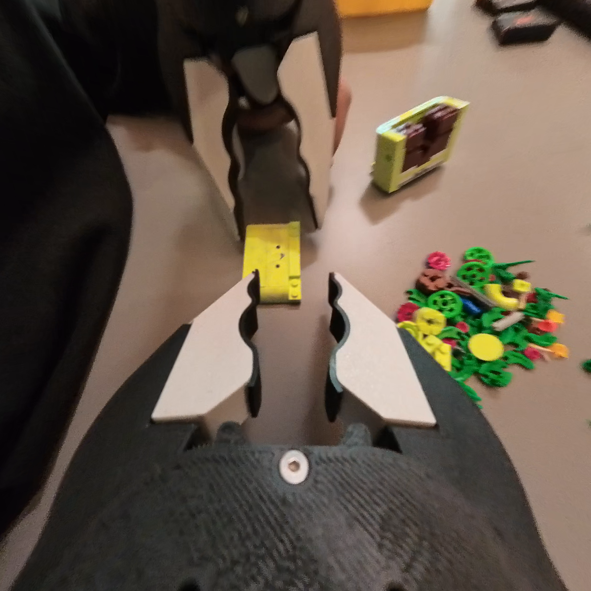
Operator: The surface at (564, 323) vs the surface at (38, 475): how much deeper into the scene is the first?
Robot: 2.5 cm
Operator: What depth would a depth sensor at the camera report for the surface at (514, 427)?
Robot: 13.9 cm
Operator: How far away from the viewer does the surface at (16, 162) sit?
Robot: 14.7 cm
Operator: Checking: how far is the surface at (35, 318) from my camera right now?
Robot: 14.1 cm
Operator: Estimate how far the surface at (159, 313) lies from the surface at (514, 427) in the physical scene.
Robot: 23.0 cm
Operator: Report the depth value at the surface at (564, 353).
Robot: 14.9 cm
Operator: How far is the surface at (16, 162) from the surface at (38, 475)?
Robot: 17.9 cm
